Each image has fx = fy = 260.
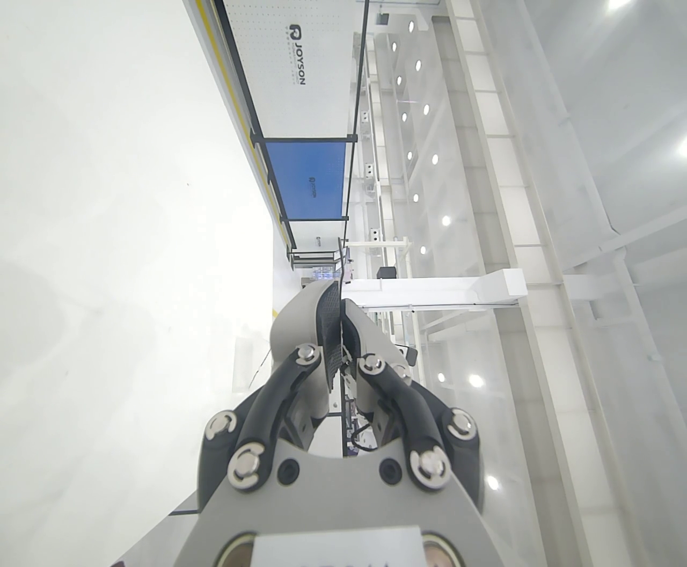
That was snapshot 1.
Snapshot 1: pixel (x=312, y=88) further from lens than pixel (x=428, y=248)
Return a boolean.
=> false
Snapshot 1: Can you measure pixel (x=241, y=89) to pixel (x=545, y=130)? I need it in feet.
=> 14.2
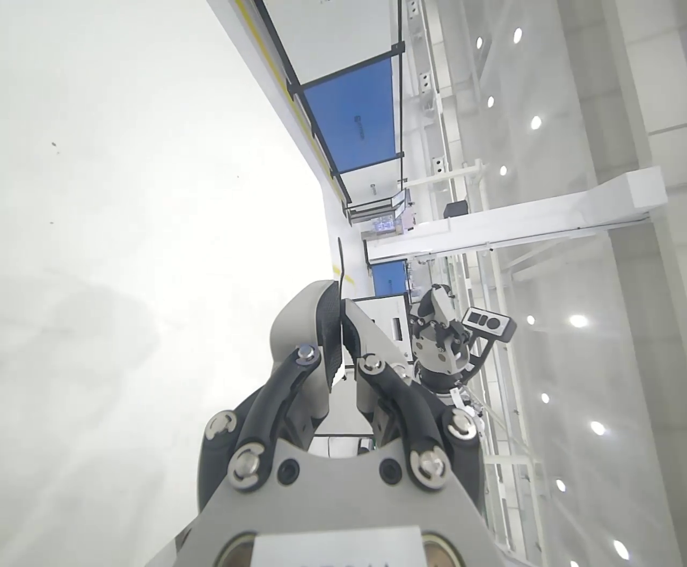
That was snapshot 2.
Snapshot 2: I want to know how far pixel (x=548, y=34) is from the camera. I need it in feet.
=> 10.6
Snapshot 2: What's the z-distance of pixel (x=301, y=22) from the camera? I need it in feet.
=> 5.7
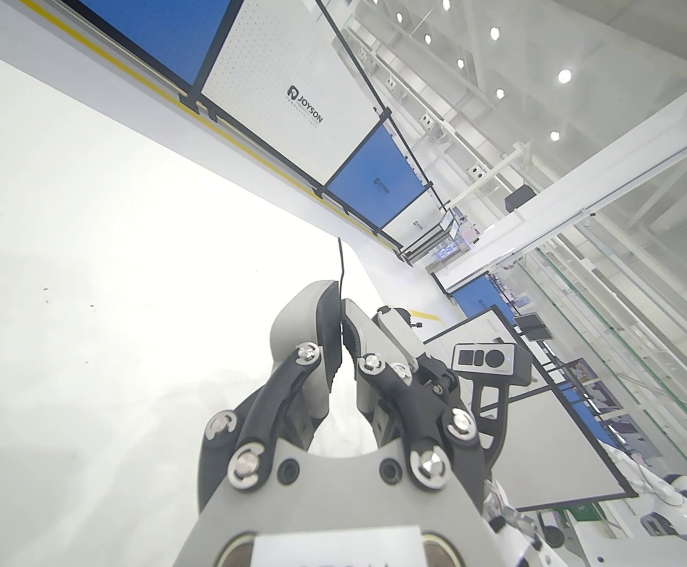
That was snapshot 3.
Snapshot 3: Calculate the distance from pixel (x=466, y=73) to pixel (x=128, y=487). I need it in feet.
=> 22.5
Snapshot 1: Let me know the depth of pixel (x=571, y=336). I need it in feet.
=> 9.7
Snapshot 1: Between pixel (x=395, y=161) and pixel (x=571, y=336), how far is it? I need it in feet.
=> 17.2
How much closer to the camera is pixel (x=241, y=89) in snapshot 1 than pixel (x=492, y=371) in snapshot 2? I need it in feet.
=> 9.3
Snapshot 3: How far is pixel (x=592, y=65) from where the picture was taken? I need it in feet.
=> 9.0
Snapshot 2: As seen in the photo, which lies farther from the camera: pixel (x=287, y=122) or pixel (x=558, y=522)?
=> pixel (x=558, y=522)
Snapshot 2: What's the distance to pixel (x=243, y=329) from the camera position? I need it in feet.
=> 1.0
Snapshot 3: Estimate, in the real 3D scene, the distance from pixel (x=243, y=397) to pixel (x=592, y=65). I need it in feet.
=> 16.3
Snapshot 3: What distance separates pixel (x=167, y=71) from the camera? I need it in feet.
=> 5.2
